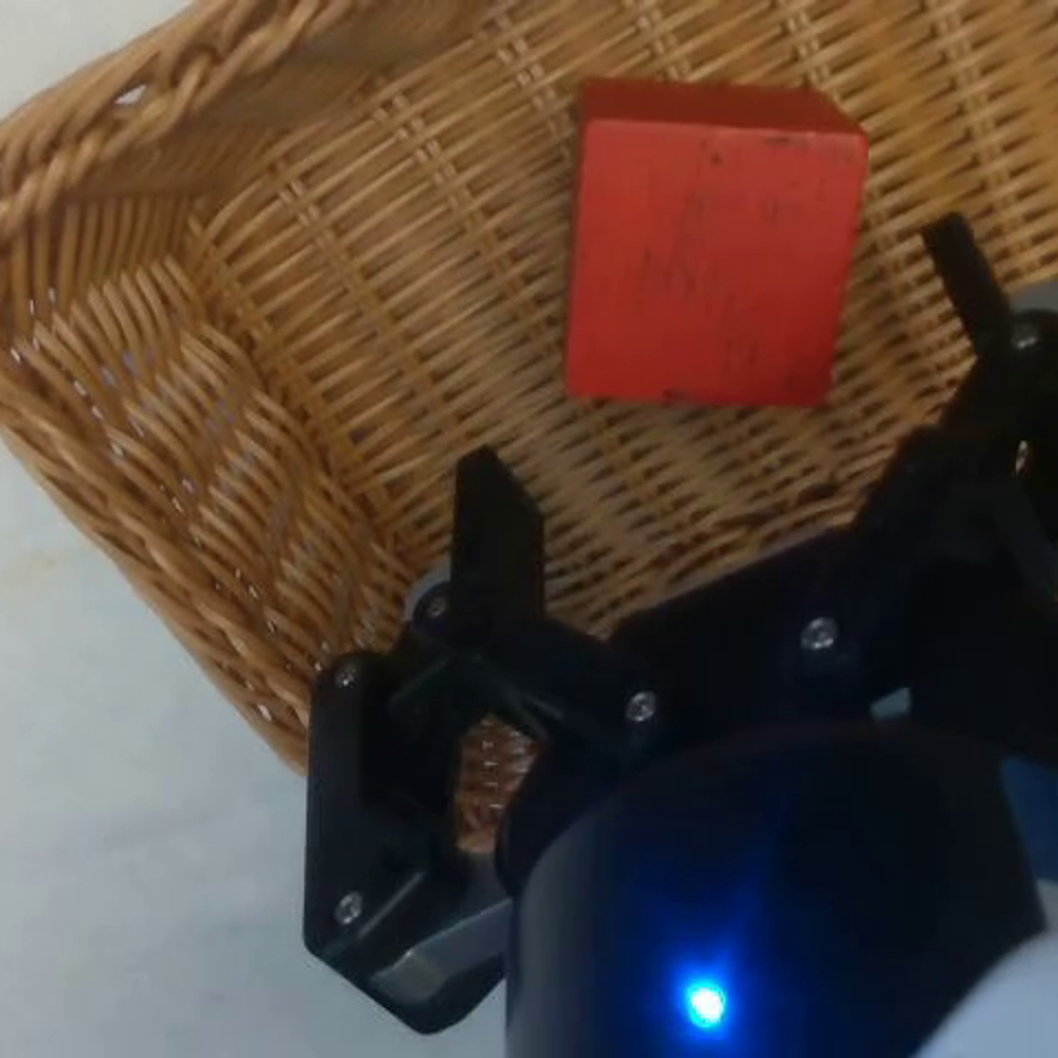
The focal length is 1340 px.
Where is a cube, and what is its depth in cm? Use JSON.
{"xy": [717, 245], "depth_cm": 24.4}
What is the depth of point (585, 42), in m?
0.273
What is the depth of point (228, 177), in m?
0.278
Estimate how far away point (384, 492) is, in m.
0.317
